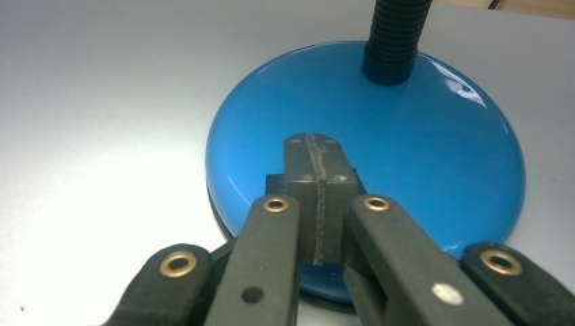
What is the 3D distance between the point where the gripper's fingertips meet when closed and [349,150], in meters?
0.02

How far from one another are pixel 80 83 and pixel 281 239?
0.20 meters

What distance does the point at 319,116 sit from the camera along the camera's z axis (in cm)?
13.3

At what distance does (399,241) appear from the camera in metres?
0.06

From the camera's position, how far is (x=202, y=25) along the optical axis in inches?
8.92

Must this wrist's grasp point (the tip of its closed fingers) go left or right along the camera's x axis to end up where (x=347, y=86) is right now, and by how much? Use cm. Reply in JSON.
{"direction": "right", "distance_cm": 2.1}

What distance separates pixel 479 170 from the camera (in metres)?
0.12

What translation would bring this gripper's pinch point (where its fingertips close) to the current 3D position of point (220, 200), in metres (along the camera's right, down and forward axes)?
(-0.035, 0.006, 0.006)

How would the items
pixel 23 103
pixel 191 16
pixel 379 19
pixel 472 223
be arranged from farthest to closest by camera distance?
pixel 191 16 > pixel 23 103 > pixel 379 19 > pixel 472 223

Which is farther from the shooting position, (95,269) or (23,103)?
(23,103)

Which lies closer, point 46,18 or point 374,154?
point 374,154

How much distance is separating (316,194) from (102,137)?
0.463 feet

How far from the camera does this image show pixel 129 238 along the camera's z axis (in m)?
0.13

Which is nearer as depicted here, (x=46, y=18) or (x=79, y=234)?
(x=79, y=234)

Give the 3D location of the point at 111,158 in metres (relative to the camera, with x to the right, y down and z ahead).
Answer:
(-0.093, -0.003, 0.155)

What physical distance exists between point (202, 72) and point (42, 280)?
138 millimetres

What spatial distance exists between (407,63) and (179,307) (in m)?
0.14

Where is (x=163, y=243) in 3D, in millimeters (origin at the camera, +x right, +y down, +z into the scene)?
(-53, 35, 127)

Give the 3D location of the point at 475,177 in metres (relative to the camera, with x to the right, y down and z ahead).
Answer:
(0.073, 0.005, 0.114)

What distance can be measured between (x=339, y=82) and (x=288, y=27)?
0.10m

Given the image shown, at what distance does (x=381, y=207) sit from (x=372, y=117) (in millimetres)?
68

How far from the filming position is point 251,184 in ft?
0.38

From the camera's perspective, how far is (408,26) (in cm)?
12.3

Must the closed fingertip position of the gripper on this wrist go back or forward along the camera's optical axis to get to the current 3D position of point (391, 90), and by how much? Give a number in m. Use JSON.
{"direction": "forward", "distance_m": 0.029}

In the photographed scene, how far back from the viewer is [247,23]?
0.23m

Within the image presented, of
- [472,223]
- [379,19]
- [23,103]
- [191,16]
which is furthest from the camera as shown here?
[191,16]

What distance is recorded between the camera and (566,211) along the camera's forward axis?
12.9 cm
